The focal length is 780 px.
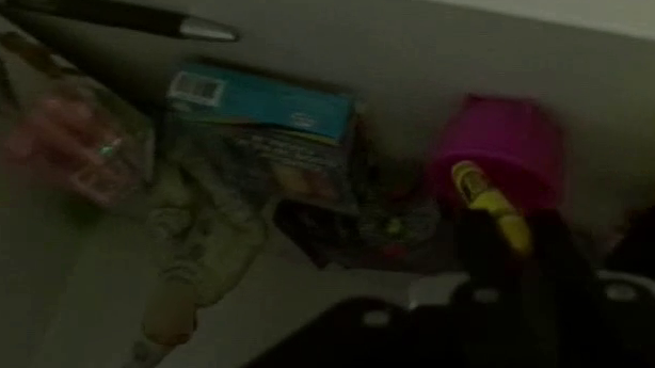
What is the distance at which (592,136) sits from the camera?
334 millimetres

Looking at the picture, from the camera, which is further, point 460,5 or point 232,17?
point 232,17

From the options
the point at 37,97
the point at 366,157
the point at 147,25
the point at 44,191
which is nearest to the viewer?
the point at 147,25

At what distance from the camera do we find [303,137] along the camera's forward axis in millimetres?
355

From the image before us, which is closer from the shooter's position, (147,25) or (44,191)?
(147,25)

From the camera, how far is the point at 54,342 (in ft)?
2.244

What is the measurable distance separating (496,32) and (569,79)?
3.7cm

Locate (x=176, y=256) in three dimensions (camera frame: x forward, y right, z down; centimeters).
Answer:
(48.6, -9.2, 4.4)

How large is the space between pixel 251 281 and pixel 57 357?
0.175 metres

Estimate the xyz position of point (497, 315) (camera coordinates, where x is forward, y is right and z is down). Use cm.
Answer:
(12.1, 2.7, 2.0)

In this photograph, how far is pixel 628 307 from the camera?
4.81 inches

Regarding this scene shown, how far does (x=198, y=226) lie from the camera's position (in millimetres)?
487

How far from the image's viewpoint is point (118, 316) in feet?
2.237

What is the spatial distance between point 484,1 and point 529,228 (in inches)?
5.62

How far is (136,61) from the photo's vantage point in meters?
0.397

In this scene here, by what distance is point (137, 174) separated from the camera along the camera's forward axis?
45.8 centimetres

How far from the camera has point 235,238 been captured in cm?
48.1

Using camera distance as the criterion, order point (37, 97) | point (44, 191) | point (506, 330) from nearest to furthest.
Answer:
point (506, 330)
point (37, 97)
point (44, 191)

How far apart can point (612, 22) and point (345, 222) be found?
24.1 cm

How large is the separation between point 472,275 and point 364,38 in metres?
0.198

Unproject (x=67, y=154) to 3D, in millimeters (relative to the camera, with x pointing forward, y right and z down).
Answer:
(433, -140, -17)

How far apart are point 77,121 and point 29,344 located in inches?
13.31

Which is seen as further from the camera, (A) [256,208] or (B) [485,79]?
(A) [256,208]
